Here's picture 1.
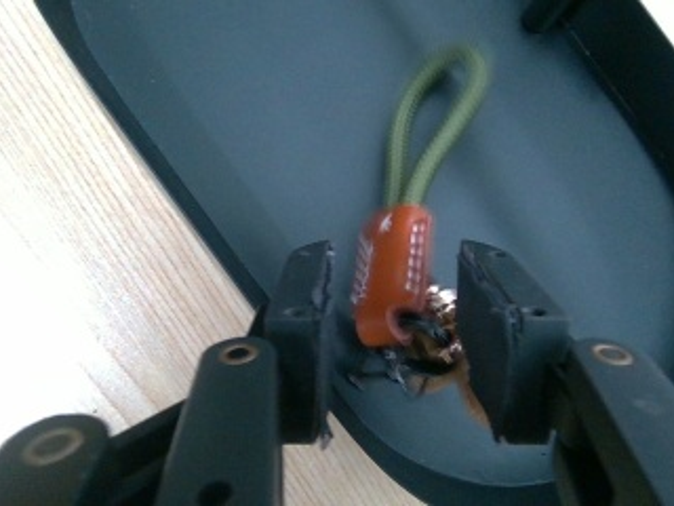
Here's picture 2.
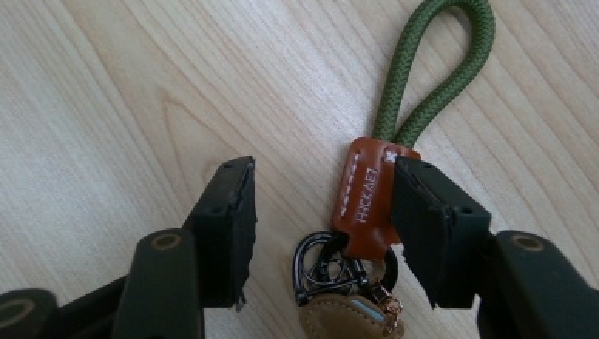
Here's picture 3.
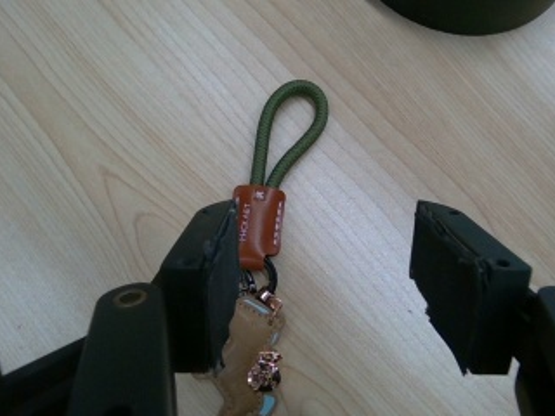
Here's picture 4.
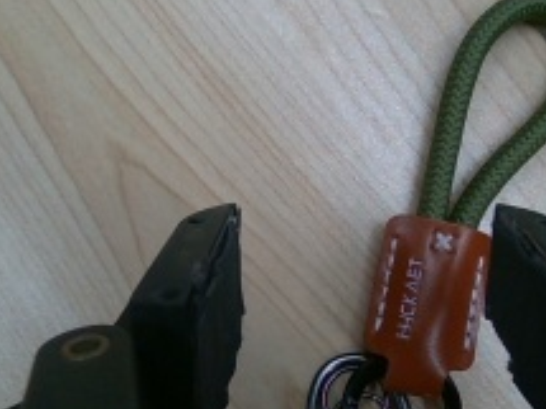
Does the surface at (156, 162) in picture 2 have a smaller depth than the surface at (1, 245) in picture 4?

yep

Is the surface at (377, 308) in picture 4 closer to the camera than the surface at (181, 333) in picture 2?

nope

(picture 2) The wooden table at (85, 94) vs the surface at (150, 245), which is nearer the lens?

the surface at (150, 245)

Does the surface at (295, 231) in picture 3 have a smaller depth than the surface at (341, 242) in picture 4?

nope

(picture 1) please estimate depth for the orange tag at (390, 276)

132 mm

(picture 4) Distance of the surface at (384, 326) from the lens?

123 mm

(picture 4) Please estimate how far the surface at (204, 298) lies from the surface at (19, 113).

95 mm

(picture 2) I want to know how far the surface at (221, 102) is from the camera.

121 mm

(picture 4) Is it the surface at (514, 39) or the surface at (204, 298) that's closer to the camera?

the surface at (204, 298)

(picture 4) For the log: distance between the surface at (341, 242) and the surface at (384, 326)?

24 mm

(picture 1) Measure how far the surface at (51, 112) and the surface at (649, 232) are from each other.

221 mm

